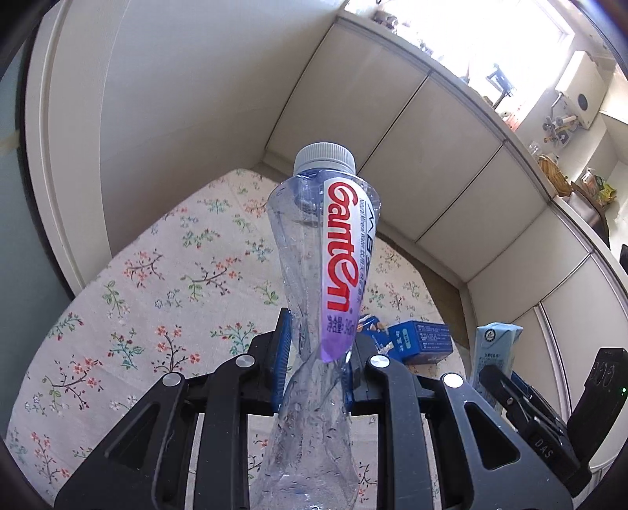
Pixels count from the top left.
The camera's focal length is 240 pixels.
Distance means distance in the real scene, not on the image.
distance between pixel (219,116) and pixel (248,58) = 163 millimeters
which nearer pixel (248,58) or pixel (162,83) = pixel (162,83)
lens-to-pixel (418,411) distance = 52 millimeters
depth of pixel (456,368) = 370 millimeters
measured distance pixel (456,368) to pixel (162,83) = 723 millimeters
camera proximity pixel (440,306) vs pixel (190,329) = pixel (190,329)
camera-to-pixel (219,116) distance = 487 millimeters
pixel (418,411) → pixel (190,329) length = 234 millimeters
